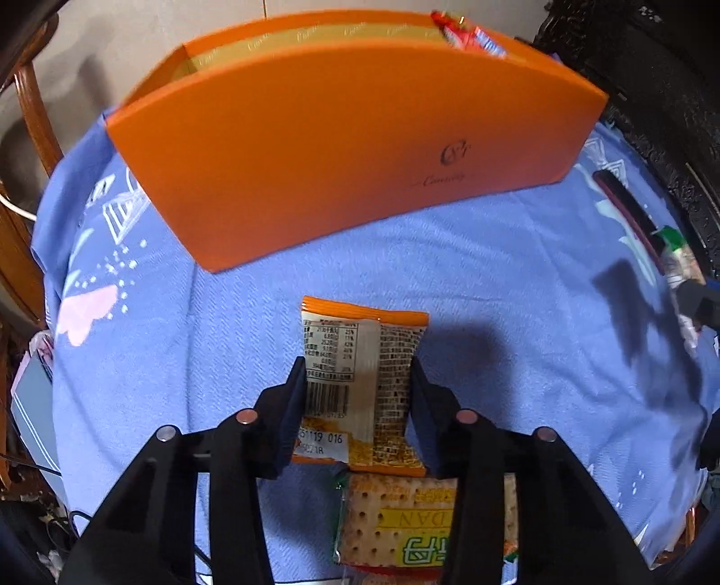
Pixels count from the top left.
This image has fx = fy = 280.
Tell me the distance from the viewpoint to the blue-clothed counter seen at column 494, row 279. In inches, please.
~6.3 in.
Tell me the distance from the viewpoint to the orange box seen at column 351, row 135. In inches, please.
~4.3 in.
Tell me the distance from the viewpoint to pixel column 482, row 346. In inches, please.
~5.6 in.
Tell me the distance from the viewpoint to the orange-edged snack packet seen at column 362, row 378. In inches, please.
~4.4 in.
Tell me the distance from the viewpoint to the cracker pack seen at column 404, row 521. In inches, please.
~3.5 in.
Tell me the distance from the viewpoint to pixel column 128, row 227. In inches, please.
~7.2 in.
